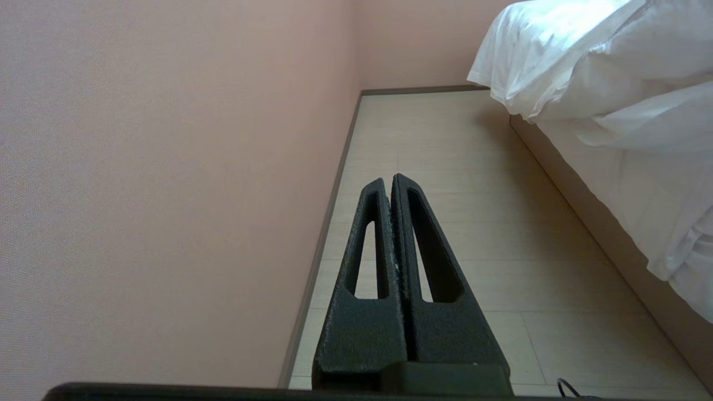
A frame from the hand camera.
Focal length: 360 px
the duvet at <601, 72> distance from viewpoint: 73.9cm
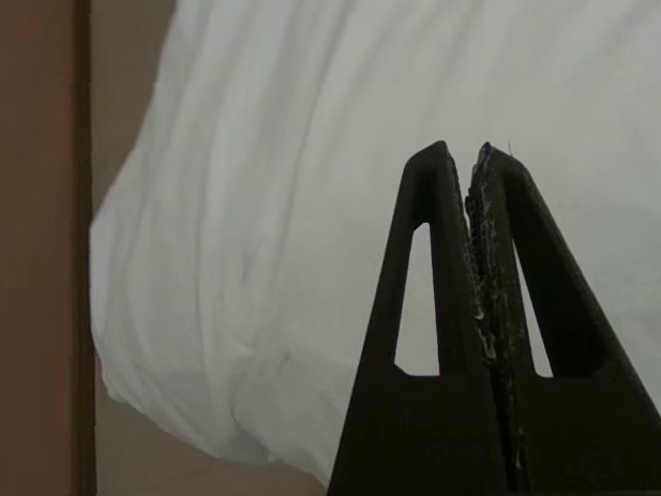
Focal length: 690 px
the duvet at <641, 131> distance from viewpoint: 36.2cm
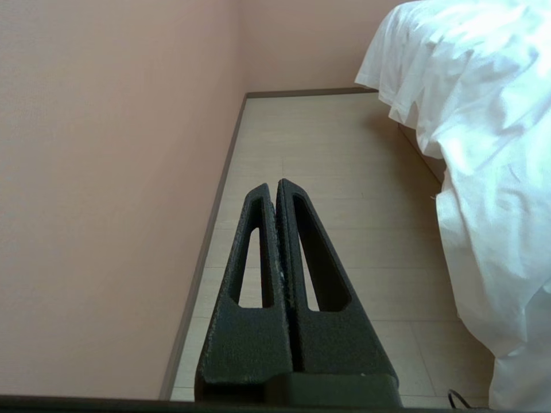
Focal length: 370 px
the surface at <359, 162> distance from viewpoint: 177.7cm
